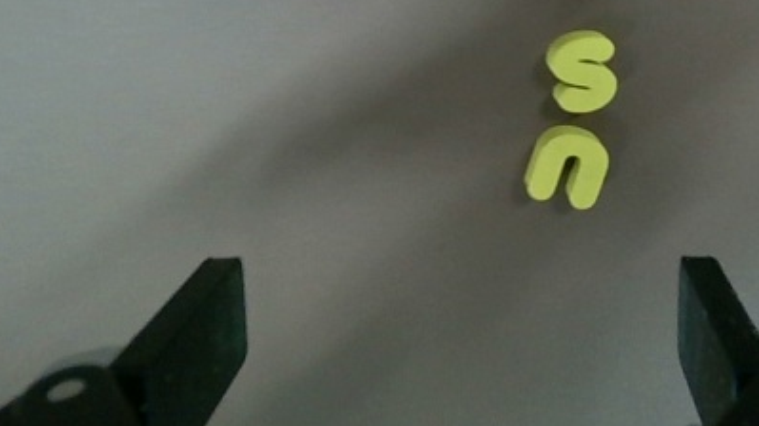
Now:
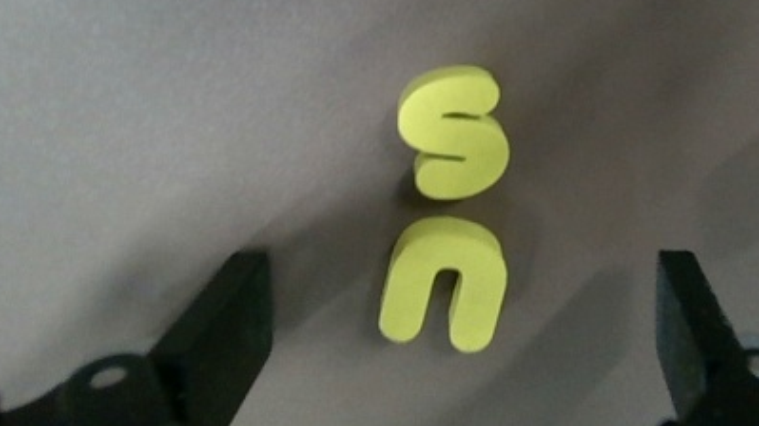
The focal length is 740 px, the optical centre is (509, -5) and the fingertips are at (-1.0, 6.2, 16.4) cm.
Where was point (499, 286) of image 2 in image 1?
[603, 168]
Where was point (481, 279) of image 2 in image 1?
[592, 163]
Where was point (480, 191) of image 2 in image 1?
[597, 108]
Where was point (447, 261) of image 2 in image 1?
[573, 151]
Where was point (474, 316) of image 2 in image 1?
[586, 187]
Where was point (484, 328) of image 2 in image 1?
[592, 194]
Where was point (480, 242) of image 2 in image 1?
[593, 141]
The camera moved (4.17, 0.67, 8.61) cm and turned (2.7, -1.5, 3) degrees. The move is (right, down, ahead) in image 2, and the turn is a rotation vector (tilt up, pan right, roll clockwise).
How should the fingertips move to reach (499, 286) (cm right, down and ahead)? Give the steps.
In image 1: (603, 168)
Lens distortion: small
With the camera's turn undone = (603, 168) rotated by (-2.7, 1.5, -3) degrees = (634, 200)
Disparity in x = 634 − 499 = 135 px
Pixels from centre = 634 − 509 = 125 px
Depth = (focal length × move right − pixels from centre × move ahead) ÷ disparity = (740 × 4.17 − 125 × 8.61) ÷ 135 = (3085.8 − 1076.25) ÷ 135 = 2009.55 ÷ 135 = 14.9 cm
Right of the camera = (x − centre x) × depth ÷ focal length = (499 − 509) × 14.9 ÷ 740 = -0.2 cm
Down from the camera = (y − centre y) × depth ÷ focal length = (286 − (-5)) × 14.9 ÷ 740 = 5.9 cm
Offset = (right, down, depth) − fingertips = (-0.2, 5.9, 14.9) − (-1.0, 6.2, 16.4) = (0.8, -0.3, -1.5) cm
Would closing now pinch that exact spot? yes
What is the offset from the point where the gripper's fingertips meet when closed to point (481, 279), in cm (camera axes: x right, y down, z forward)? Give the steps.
In image 1: (592, 163)
Lens distortion: small
With the camera's turn undone = (592, 163) rotated by (-2.7, 1.5, -3) degrees = (623, 196)
Disparity in x = 623 − 481 = 142 px
Pixels from centre = 623 − 509 = 114 px
Depth = (focal length × move right − pixels from centre × move ahead) ÷ disparity = (740 × 4.17 − 114 × 8.61) ÷ 142 = (3085.8 − 981.54) ÷ 142 = 2104.26 ÷ 142 = 14.8 cm
Right of the camera = (x − centre x) × depth ÷ focal length = (481 − 509) × 14.8 ÷ 740 = -0.6 cm
Down from the camera = (y − centre y) × depth ÷ focal length = (279 − (-5)) × 14.8 ÷ 740 = 5.7 cm
Offset = (right, down, depth) − fingertips = (-0.6, 5.7, 14.8) − (-1.0, 6.2, 16.4) = (0.4, -0.5, -1.6) cm
Would closing now pinch that exact spot? yes
